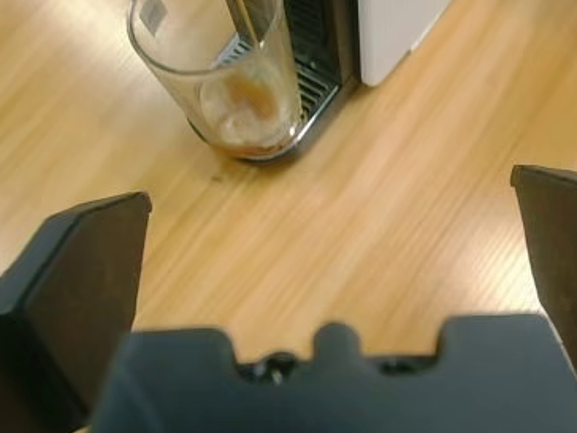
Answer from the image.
Relative to the camera, is the spot at column 428, row 325 farther off than the spot at column 35, row 429?
yes
Am I right that the spot at column 506, row 291 is closer to the camera than the spot at column 509, row 92, or not?
yes
I want to know how far the spot at column 496, row 3 is from the camera. Measure in centimeters.
33 cm
Guess how far the spot at column 171, row 283 is from the lens. Measure in centimeters.
29 cm
What's the distance to the spot at column 3, row 191 from the camera position (centimeters)?
34 cm
dist the spot at column 506, row 291 to the spot at column 3, row 191 (centimeters)?
33 cm
